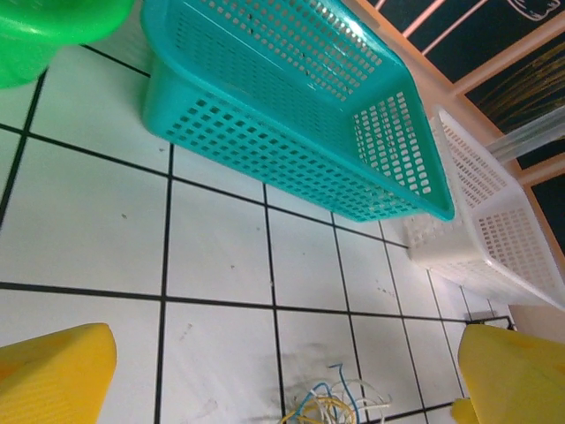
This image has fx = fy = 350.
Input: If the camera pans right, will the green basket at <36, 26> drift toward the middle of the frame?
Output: no
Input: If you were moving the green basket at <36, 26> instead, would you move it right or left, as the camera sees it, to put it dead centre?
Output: right
